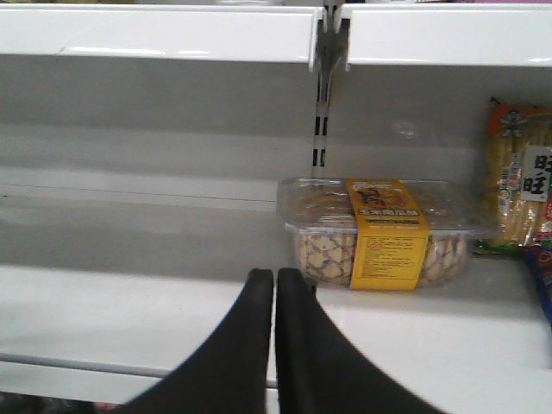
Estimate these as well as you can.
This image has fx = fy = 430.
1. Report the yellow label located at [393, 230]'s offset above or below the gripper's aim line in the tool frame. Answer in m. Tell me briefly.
Shift 0.123 m down.
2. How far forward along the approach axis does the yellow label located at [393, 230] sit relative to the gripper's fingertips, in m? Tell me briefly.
Around 0.294 m forward.
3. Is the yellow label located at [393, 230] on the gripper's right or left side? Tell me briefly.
Right, no doubt.
